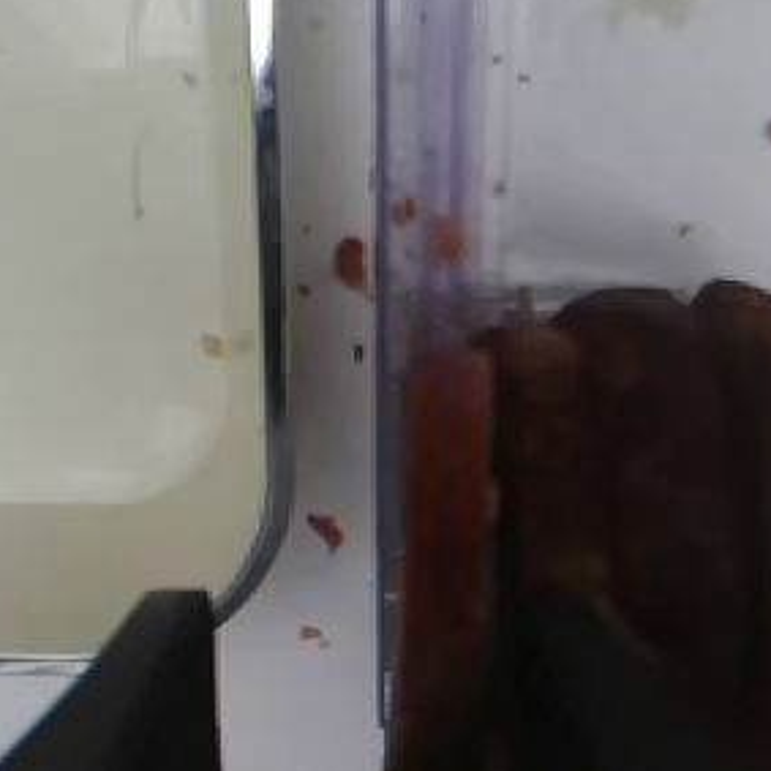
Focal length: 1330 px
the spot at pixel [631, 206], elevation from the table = 0.0cm.
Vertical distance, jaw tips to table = 6.4cm.
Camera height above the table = 15.9cm.
